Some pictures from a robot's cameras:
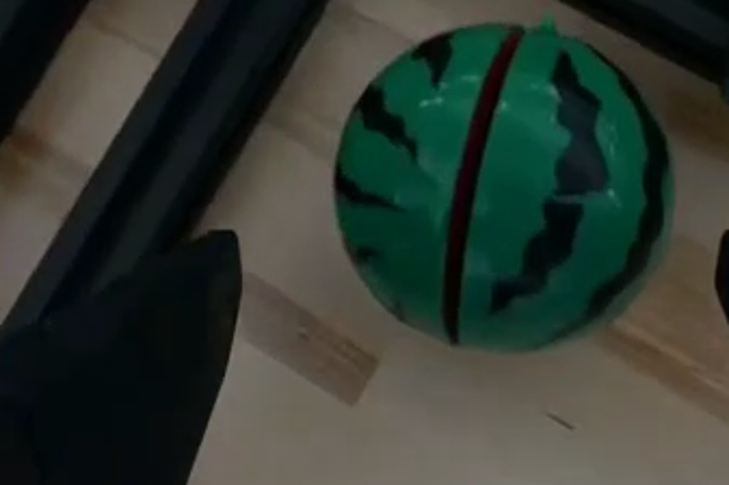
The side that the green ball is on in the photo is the right.
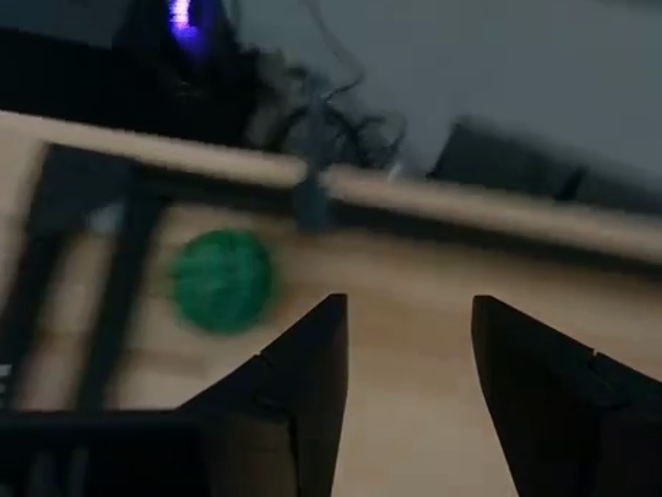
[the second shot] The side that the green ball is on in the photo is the left.
